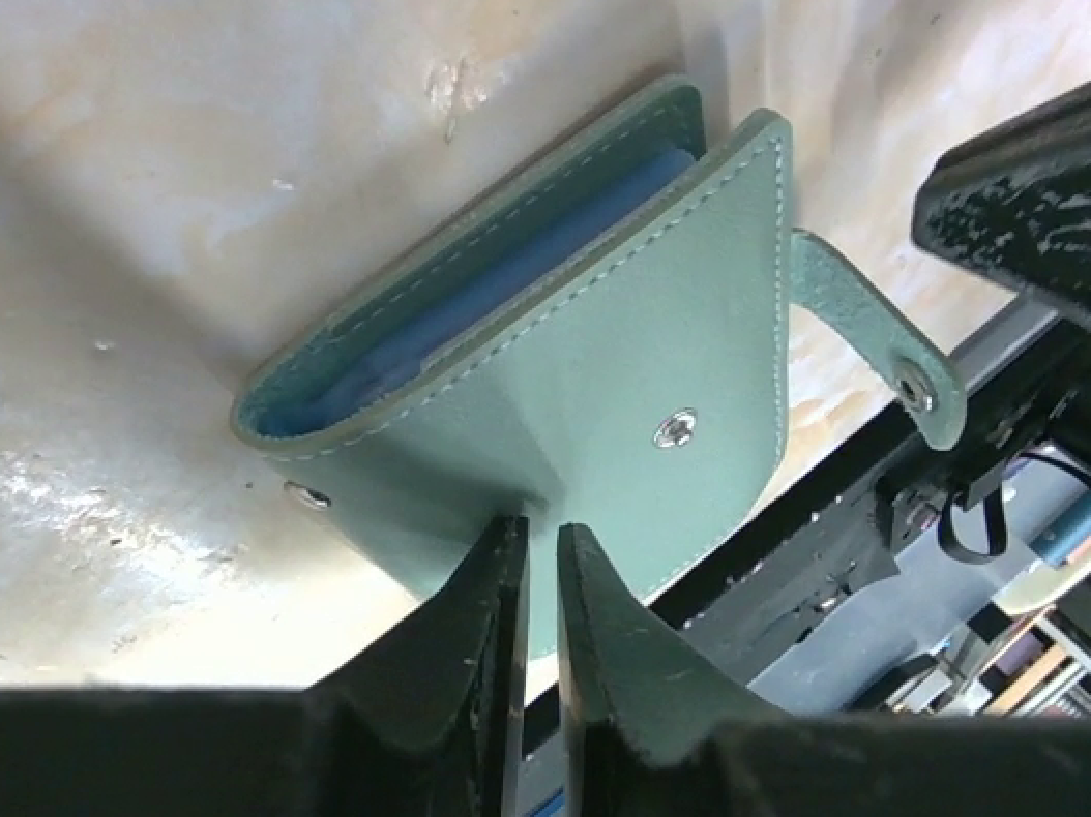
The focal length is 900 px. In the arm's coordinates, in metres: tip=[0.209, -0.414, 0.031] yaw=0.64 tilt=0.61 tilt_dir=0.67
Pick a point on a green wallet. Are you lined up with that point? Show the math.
Green wallet: at (588, 412)
Where the gripper would land if lowered vertically: (481, 476)
Gap right in the picture: about 0.009 m
Gap up in the picture: about 0.027 m
Picture right, in the arm's axes = (cos(yaw), sin(yaw)) = (cos(0.64), sin(0.64)) = (0.802, 0.597)
Picture up, in the arm's axes = (-sin(yaw), cos(yaw)) = (-0.597, 0.802)
Move = gap right * picture right + gap up * picture up = 0.009 * (0.802, 0.597) + 0.027 * (-0.597, 0.802) = (-0.009, 0.027) m
Target = tip + move = (0.209, -0.414) + (-0.009, 0.027) = (0.200, -0.387) m
Length of the move = sqrt((-0.009)^2 + 0.027^2) = 0.028 m
Lined up (within 0.02 m)? 0.028 >= 0.02, so no
